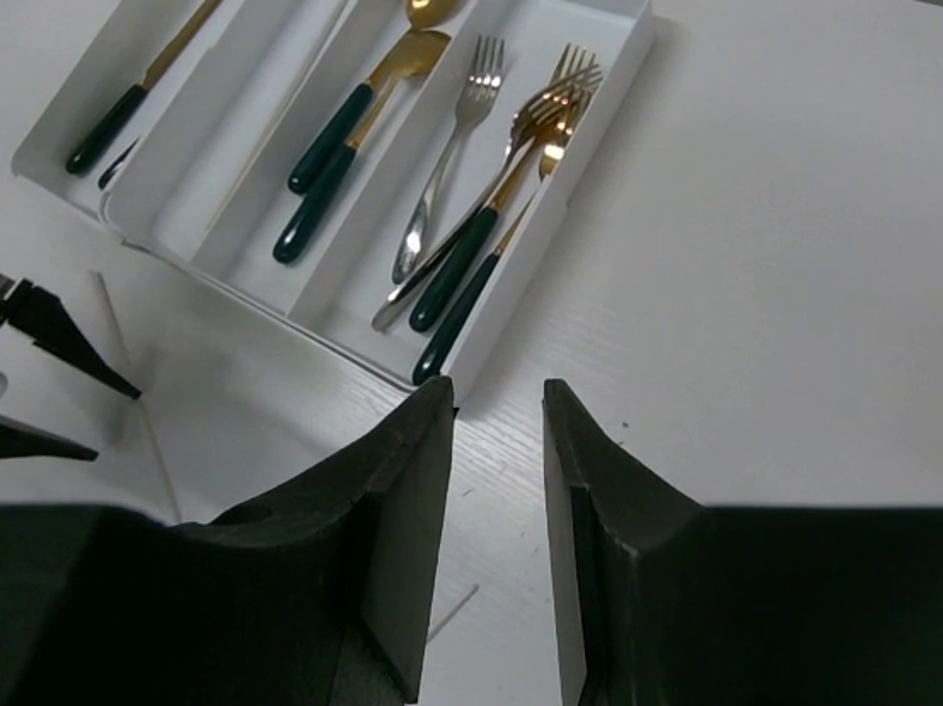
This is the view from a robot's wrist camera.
how much left or right till im lined up with the white tray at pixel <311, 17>
I need it in inches. -> 5.8 in to the left
What's the lateral misalignment of the silver fork at pixel <485, 72> relative to the jaws? I need it in inches. -> 0.7 in to the left
How far should I advance the hand so its fingertips are level with the white tray? I need it in inches. -> 15.0 in
